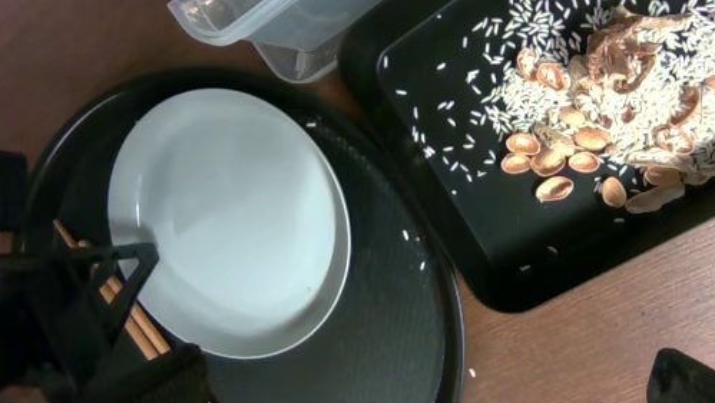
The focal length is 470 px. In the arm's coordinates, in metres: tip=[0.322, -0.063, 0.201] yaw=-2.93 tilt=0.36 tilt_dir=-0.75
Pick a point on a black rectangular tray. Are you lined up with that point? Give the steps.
Black rectangular tray: pixel (502, 231)
Spot straight below the gripper: (495, 212)
Error right in the picture ~ 0.005 m
Error up in the picture ~ -0.011 m
Picture right, in the arm's axes = (cos(yaw), sin(yaw)) = (cos(-2.93), sin(-2.93)) = (-0.978, -0.210)
Picture up, in the arm's axes = (-sin(yaw), cos(yaw)) = (0.210, -0.978)
Move = error right * picture right + error up * picture up = 0.005 * (-0.978, -0.210) + (-0.011) * (0.210, -0.978) = (-0.007, 0.010) m
Target = tip + move = (0.322, -0.063) + (-0.007, 0.010) = (0.315, -0.053) m
Length of the move = sqrt((-0.007)**2 + 0.010**2) = 0.012 m
Lined up (within 0.02 m)? 0.012 < 0.02, so yes
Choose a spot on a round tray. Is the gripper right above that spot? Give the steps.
Round tray: pixel (348, 399)
Spot straight below the gripper: (495, 212)
Error right in the picture ~ -0.101 m
Error up in the picture ~ -0.143 m
Picture right, in the arm's axes = (cos(yaw), sin(yaw)) = (cos(-2.93), sin(-2.93)) = (-0.978, -0.210)
Picture up, in the arm's axes = (-sin(yaw), cos(yaw)) = (0.210, -0.978)
Move = error right * picture right + error up * picture up = -0.101 * (-0.978, -0.210) + (-0.143) * (0.210, -0.978) = (0.069, 0.161) m
Target = tip + move = (0.322, -0.063) + (0.069, 0.161) = (0.391, 0.098) m
Length of the move = sqrt(0.069**2 + 0.161**2) = 0.175 m
Lined up (within 0.02 m)? 0.175 >= 0.02, so no
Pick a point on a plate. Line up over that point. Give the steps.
Plate: pixel (224, 188)
Spot straight below the gripper: (495, 212)
Error right in the picture ~ -0.192 m
Error up in the picture ~ 0.010 m
Picture right, in the arm's axes = (cos(yaw), sin(yaw)) = (cos(-2.93), sin(-2.93)) = (-0.978, -0.210)
Picture up, in the arm's axes = (-sin(yaw), cos(yaw)) = (0.210, -0.978)
Move = error right * picture right + error up * picture up = -0.192 * (-0.978, -0.210) + 0.010 * (0.210, -0.978) = (0.190, 0.031) m
Target = tip + move = (0.322, -0.063) + (0.190, 0.031) = (0.512, -0.032) m
Length of the move = sqrt(0.190**2 + 0.031**2) = 0.193 m
Already lined up (within 0.02 m)? 0.193 >= 0.02, so no
